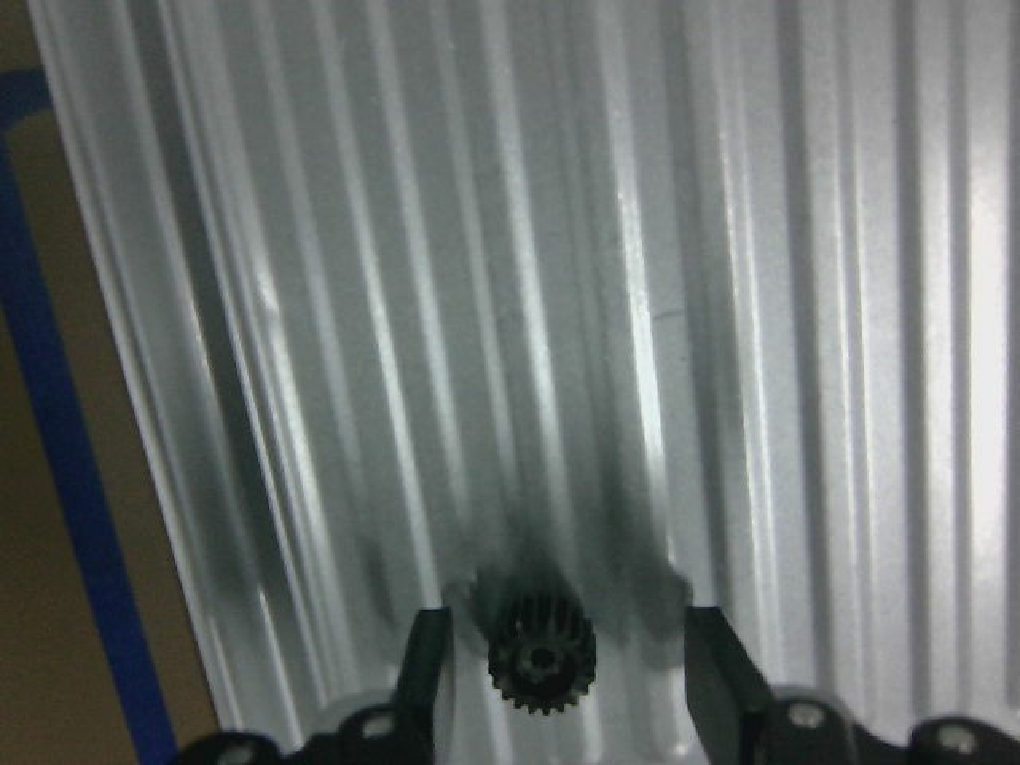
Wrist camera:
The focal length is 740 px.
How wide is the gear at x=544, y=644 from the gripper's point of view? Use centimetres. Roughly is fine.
2
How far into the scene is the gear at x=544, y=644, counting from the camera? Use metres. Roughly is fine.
0.15
